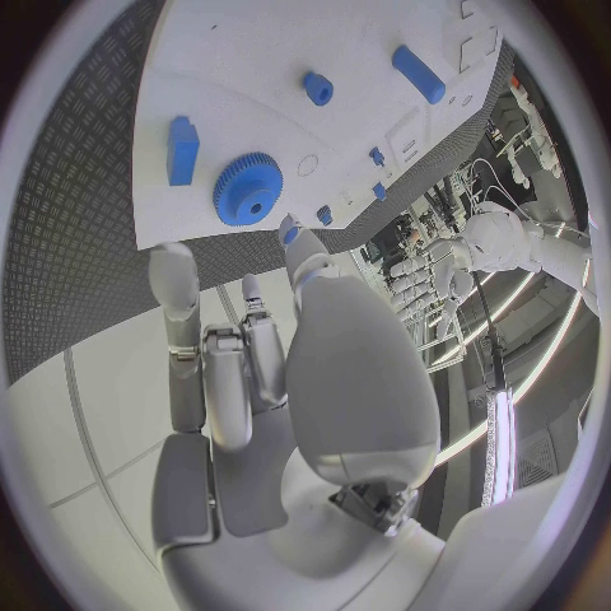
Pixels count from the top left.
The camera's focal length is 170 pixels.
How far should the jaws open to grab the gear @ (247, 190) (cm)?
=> Just about 5 cm.
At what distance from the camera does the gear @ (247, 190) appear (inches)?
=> 4 in.
